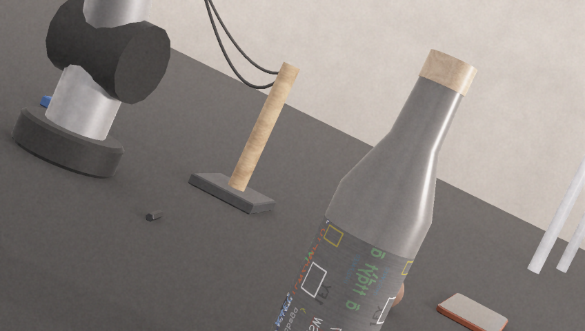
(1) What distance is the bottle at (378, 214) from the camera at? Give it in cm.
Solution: 46.6
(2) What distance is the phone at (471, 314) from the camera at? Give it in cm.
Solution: 100.5
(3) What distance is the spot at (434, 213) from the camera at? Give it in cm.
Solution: 218.3
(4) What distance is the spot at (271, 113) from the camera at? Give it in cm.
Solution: 106.1
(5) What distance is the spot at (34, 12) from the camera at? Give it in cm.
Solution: 274.6
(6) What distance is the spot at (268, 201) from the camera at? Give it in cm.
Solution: 109.4
